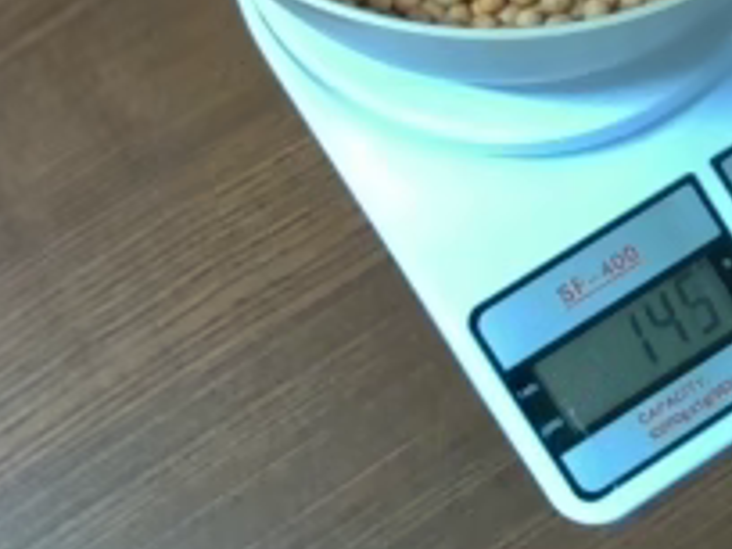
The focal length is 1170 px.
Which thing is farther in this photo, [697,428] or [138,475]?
[138,475]

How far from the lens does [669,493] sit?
28.9 centimetres

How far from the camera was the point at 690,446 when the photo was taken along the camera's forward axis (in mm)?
275

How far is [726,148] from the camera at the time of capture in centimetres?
28.3

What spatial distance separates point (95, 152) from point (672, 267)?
15.8 cm

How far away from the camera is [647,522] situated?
289mm

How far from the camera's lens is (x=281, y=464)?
0.308 metres

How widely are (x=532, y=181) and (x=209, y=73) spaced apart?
0.099 metres

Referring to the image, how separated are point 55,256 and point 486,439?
0.404 ft

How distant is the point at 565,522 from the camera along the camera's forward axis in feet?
0.960

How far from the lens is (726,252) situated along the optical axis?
28.0 cm

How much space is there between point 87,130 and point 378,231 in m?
0.083

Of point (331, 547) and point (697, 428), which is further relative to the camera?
point (331, 547)

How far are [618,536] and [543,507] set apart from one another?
2.1 cm

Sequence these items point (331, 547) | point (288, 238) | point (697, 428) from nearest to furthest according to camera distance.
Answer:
point (697, 428), point (331, 547), point (288, 238)

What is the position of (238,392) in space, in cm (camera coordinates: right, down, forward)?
(-3.1, 3.1, 31.4)

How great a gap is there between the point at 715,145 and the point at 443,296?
3.07 inches

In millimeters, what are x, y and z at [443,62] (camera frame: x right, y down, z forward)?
(17, -43, 241)

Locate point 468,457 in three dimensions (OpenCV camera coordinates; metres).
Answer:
(0.027, 0.047, 0.300)

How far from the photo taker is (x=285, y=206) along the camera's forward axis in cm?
32.3

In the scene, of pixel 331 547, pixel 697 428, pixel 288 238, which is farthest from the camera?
pixel 288 238

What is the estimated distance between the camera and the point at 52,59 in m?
0.344
